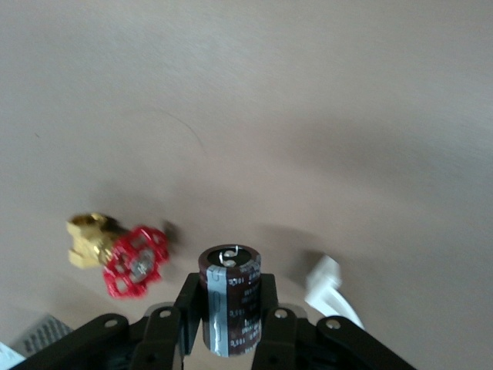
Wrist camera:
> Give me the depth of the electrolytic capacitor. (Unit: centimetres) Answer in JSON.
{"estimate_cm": 13.1}
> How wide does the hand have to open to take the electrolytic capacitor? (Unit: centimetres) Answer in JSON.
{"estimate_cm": 2.4}
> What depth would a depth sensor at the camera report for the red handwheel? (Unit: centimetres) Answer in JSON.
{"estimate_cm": 18.4}
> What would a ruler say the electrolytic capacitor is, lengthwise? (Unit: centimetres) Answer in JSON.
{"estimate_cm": 5.1}
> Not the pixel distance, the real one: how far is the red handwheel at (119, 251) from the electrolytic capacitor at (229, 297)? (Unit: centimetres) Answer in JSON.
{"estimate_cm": 8.9}
